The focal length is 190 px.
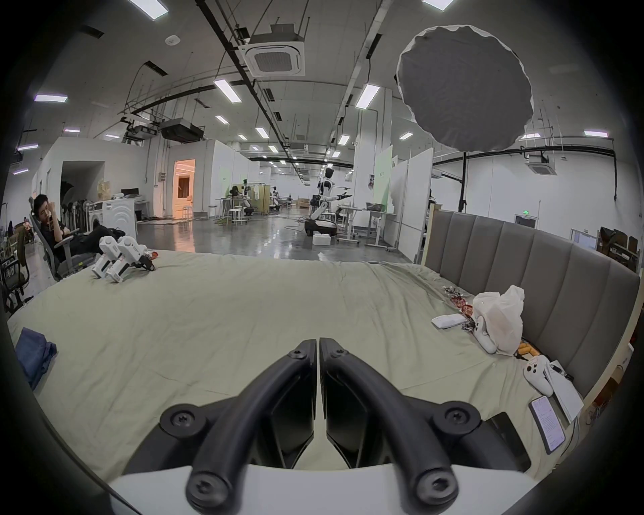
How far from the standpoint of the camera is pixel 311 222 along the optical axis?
4.050 meters

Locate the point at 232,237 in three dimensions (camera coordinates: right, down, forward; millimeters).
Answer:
(-1890, -438, 3719)

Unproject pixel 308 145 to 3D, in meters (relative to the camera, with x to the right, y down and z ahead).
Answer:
(-0.576, -4.625, 6.953)

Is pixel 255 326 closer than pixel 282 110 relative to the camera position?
Yes

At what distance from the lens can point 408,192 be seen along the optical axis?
9.886ft

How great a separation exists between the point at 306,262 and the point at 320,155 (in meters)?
7.253

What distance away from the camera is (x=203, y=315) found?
44.6 cm

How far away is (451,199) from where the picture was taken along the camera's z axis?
6867mm

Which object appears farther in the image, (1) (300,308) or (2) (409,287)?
(2) (409,287)

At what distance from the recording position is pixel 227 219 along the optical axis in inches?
194.90

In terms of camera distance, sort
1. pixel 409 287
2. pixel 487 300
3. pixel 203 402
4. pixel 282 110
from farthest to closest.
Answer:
pixel 282 110, pixel 409 287, pixel 487 300, pixel 203 402

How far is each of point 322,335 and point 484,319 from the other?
1.560 feet

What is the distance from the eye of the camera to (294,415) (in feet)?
0.223

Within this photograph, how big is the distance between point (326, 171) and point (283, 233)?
1705 mm

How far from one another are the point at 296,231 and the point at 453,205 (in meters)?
6.883

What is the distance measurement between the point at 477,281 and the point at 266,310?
0.833 meters

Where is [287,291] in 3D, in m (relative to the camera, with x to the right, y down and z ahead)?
(-0.120, 0.117, 0.646)

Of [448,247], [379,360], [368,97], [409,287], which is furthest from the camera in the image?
[368,97]

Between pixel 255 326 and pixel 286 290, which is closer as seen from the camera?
pixel 255 326

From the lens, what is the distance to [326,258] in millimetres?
2816

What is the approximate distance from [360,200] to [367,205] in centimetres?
189.6

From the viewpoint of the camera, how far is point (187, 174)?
5.537m

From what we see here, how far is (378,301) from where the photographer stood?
0.628 meters
